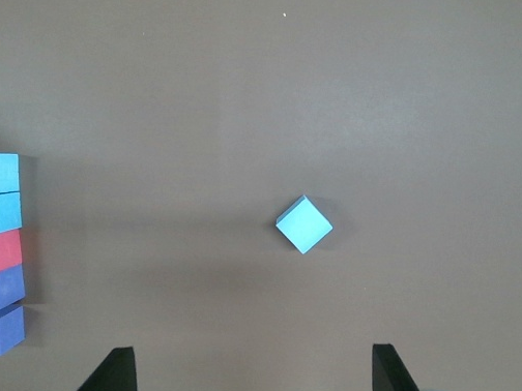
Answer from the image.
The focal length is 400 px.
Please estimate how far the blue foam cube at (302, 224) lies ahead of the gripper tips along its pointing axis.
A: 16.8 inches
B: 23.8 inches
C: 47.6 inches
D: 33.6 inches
A
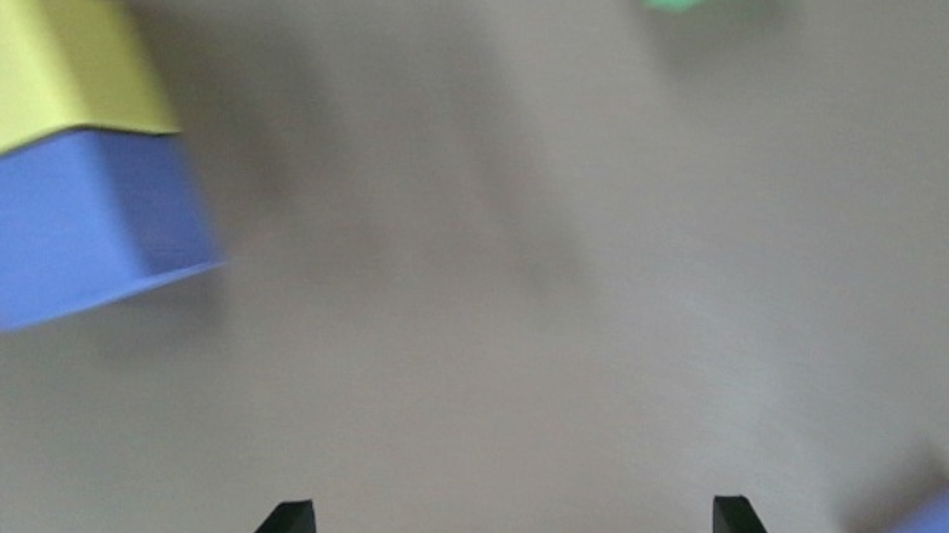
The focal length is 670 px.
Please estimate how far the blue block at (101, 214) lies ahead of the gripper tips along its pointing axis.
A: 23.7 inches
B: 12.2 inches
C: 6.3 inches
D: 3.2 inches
D
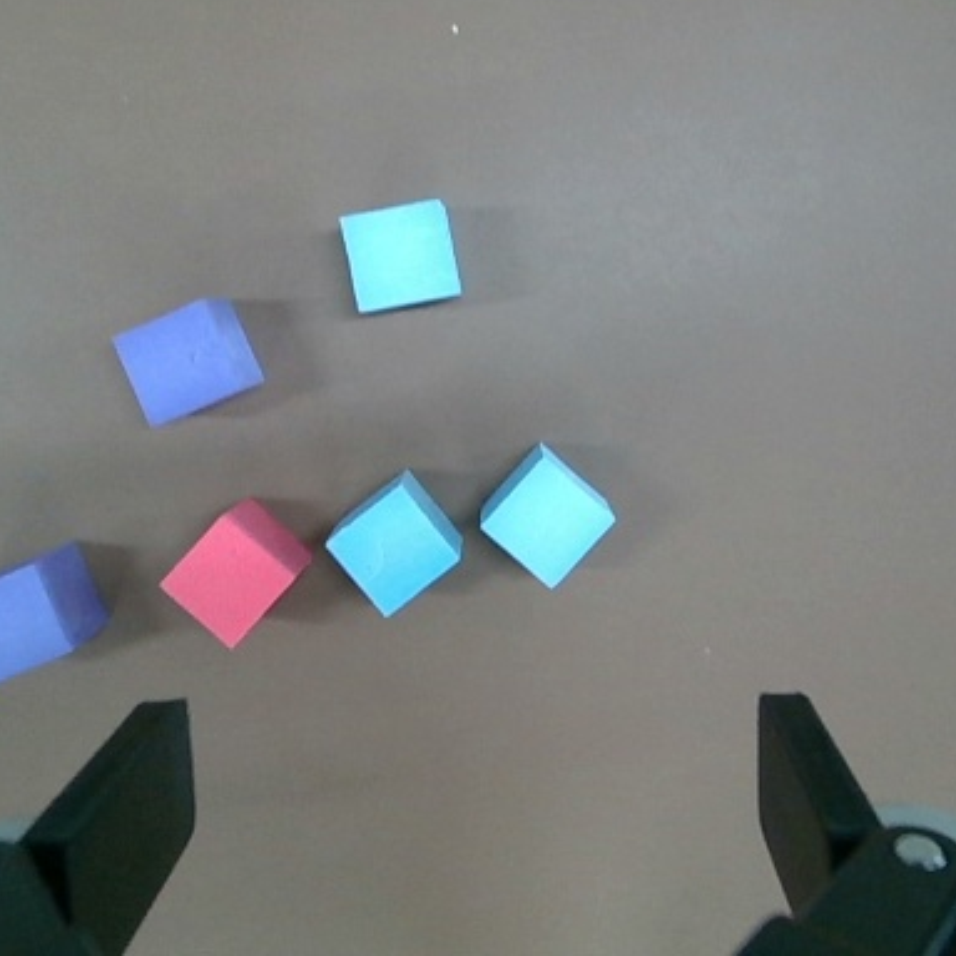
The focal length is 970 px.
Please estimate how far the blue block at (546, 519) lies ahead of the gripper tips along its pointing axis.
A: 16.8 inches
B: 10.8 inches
A
